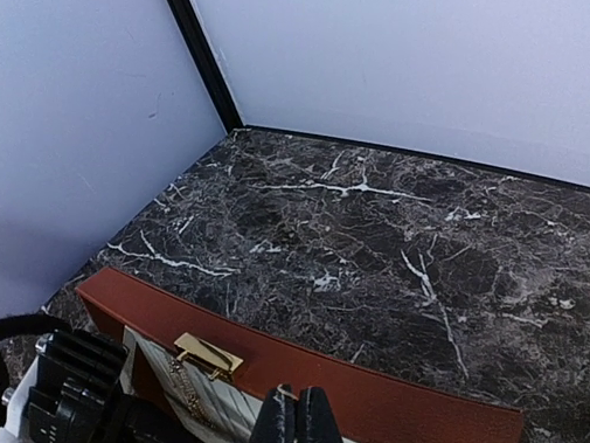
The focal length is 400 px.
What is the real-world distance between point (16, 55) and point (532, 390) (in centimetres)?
78.3

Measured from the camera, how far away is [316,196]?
56.4 centimetres

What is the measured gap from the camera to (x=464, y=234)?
43.3 centimetres

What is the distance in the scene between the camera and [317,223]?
20.58 inches

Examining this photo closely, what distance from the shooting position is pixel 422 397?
0.122 m

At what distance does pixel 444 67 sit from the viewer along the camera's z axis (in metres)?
0.463

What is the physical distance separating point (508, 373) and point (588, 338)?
87 mm

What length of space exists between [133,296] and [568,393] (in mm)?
345

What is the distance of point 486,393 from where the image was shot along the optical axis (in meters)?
0.300

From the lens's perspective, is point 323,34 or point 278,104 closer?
point 323,34

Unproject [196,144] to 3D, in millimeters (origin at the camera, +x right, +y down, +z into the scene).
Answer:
(-204, -159, 805)

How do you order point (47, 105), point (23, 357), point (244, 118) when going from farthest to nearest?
point (244, 118), point (47, 105), point (23, 357)

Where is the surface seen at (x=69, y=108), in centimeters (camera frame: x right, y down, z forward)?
(-37.9, -18.6, 58.0)

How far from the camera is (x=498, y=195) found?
45.6 centimetres

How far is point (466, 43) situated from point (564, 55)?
0.400 ft

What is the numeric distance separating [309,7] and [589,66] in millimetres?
387

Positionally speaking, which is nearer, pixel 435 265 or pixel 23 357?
pixel 435 265

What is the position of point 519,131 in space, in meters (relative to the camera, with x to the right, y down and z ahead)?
(0.291, -0.113, 0.454)

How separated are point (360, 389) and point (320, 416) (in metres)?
0.056

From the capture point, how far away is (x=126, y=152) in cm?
68.8

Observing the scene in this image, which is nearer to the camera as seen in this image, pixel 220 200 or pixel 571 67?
pixel 571 67

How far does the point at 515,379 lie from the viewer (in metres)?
0.298

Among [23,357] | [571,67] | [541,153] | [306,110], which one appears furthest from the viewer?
[306,110]
